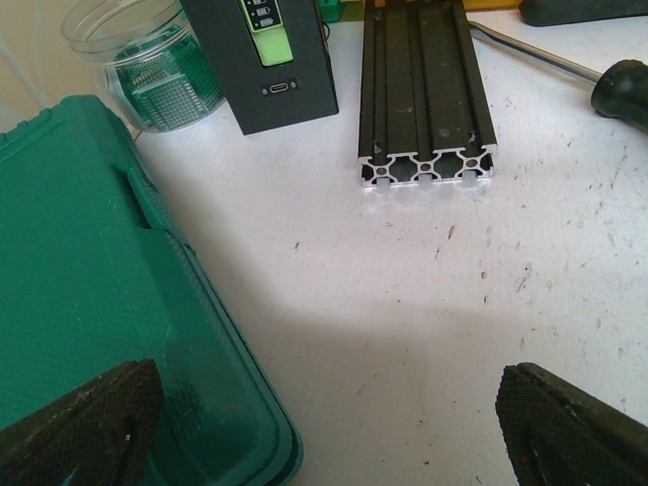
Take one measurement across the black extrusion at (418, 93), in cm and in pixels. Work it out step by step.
Actual size ≈ 6.0 cm
Edges: (360, 93), (484, 93)
Size in the image = 484 - 360 = 124 px
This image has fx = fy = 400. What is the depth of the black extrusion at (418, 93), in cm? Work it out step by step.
Depth = focal length × actual size / size in the image = 400 × 6.0 / 124 = 19.4 cm
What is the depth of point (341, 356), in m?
0.149
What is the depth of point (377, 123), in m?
0.187
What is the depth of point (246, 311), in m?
0.169
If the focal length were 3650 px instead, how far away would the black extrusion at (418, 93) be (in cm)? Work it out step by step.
Depth = focal length × actual size / size in the image = 3650 × 6.0 / 124 = 176.6 cm
